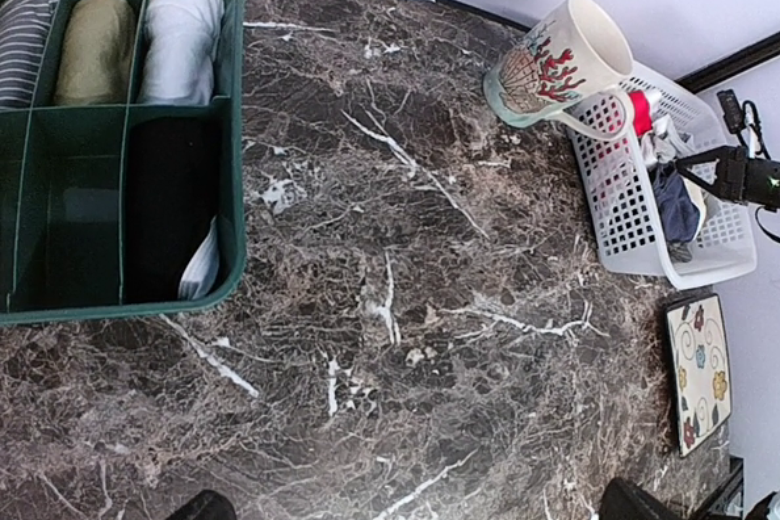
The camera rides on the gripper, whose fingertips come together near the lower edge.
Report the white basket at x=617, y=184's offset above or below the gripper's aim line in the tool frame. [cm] Looks like 0.3 cm up.
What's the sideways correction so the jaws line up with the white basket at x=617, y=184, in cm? Best guess: 21.2 cm right.
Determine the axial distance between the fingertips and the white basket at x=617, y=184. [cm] Estimated 36.8 cm.
